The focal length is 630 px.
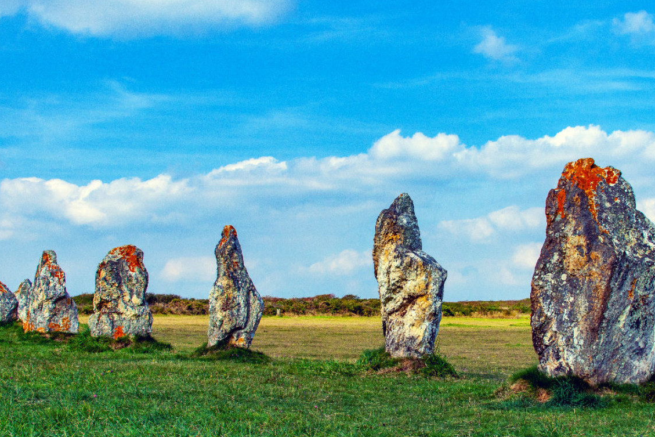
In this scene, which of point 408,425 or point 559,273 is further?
point 559,273

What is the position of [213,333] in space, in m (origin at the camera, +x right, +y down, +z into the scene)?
(-3.86, 3.88, 21.22)

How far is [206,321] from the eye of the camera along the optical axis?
4729 cm

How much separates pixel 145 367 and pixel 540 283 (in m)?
10.2

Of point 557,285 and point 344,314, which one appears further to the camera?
point 344,314

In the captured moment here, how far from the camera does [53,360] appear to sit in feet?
63.7

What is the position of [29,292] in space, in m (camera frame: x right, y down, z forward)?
(-16.56, 4.14, 34.96)

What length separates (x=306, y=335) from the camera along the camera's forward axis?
34.7 m

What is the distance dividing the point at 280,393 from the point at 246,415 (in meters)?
3.02

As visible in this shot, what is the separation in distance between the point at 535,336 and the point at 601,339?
4.16 feet

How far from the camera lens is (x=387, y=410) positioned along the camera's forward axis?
1162 centimetres

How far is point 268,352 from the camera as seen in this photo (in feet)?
81.7

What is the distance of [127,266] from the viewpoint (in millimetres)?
25340

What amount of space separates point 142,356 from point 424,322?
31.2 ft

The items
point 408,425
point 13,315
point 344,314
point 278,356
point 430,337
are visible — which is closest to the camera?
point 408,425

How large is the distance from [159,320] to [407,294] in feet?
116

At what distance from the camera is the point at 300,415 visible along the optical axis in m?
10.3

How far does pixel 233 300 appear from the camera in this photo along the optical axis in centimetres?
2138

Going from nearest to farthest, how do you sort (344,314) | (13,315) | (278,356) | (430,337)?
(430,337), (278,356), (13,315), (344,314)

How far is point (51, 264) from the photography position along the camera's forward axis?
30.2 m

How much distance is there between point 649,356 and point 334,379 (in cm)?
723

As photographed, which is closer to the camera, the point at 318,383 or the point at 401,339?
the point at 318,383

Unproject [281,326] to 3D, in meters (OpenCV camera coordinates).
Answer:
(-3.07, 7.24, 42.15)
